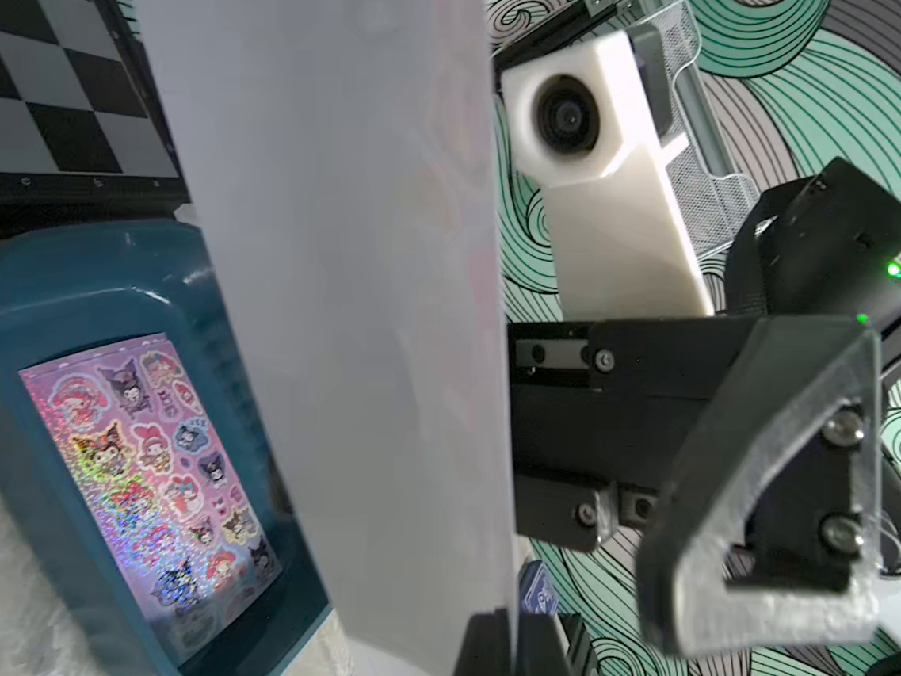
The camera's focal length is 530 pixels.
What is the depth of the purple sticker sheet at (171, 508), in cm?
31.1
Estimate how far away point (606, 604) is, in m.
0.80
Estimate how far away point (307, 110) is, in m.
0.10
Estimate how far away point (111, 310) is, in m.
0.34
